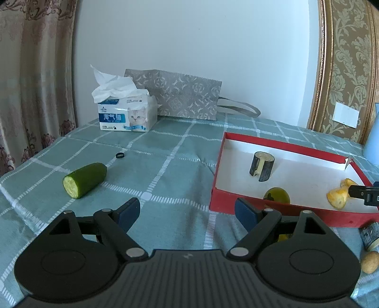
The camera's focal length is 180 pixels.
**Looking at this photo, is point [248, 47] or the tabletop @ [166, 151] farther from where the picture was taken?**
point [248, 47]

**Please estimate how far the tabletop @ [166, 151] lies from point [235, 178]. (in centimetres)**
approx. 13.7 cm

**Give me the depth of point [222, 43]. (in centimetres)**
approx. 64.5 cm

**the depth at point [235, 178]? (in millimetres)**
approx. 266 mm

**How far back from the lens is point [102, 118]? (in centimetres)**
approx. 39.4 cm

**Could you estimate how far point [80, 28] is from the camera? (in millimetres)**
approx. 679 mm

